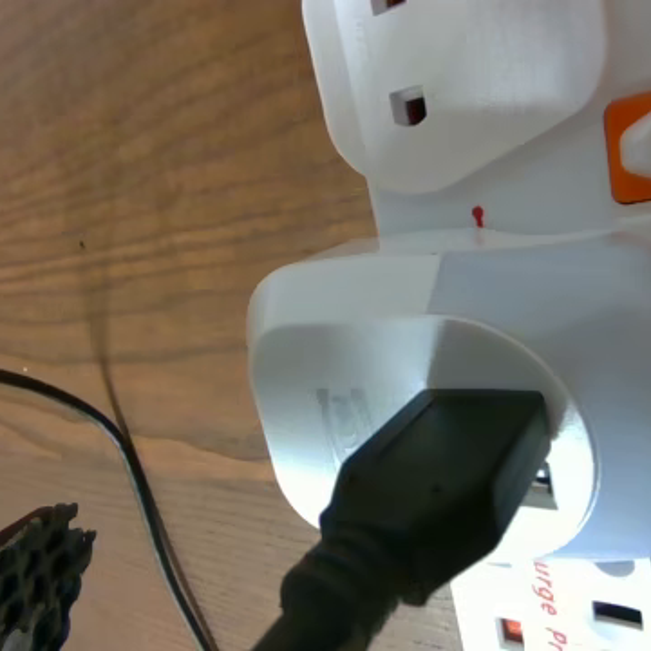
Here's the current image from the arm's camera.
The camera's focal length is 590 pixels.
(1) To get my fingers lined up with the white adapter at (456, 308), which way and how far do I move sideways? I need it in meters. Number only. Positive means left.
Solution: -0.014
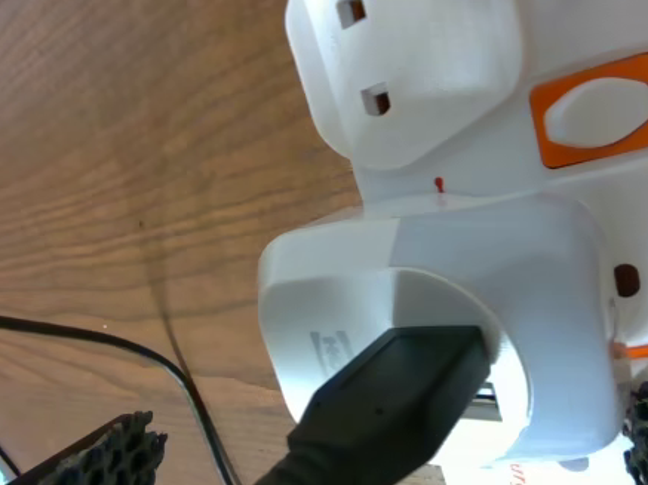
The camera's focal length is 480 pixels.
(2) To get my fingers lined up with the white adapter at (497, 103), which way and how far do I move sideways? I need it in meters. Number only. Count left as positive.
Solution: -0.023
